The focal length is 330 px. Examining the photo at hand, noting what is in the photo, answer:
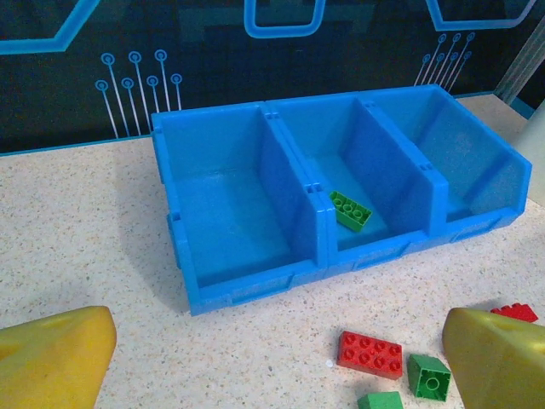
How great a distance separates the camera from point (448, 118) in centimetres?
53.1

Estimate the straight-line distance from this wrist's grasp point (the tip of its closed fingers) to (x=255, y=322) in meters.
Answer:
0.297

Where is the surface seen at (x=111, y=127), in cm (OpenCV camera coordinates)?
(-26.8, -12.8, 55.1)

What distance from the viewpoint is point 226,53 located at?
0.526 metres

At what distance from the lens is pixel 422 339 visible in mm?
379

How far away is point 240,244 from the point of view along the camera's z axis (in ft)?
1.421

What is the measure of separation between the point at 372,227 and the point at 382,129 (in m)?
0.138

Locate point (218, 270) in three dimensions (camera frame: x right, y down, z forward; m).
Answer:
(-0.066, 0.081, 0.406)

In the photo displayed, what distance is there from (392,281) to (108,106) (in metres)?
0.497

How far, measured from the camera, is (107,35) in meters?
0.451

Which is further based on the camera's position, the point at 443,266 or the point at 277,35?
the point at 277,35

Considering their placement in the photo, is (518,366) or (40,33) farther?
(40,33)

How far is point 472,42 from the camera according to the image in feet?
2.236

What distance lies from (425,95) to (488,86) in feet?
1.283

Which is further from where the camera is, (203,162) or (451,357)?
(203,162)

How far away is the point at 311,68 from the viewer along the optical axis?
23.60 inches

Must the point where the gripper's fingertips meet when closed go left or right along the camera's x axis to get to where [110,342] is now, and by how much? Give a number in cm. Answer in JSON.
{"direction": "left", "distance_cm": 4.7}

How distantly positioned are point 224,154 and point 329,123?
169 mm

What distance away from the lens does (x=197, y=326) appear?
362 millimetres

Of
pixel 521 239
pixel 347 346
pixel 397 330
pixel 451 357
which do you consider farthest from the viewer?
pixel 521 239

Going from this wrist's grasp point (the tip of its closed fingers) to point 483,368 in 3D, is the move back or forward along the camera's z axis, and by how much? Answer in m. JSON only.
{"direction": "back", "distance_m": 0.017}

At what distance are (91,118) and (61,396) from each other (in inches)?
21.53

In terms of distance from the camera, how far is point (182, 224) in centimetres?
31.7

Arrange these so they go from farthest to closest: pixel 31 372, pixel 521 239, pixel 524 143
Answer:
pixel 524 143 → pixel 521 239 → pixel 31 372

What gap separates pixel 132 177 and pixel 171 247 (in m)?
0.143

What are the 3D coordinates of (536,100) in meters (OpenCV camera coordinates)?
(0.621, -0.244, 0.772)

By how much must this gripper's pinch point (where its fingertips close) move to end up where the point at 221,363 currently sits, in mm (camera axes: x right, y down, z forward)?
(-54, 131, 248)
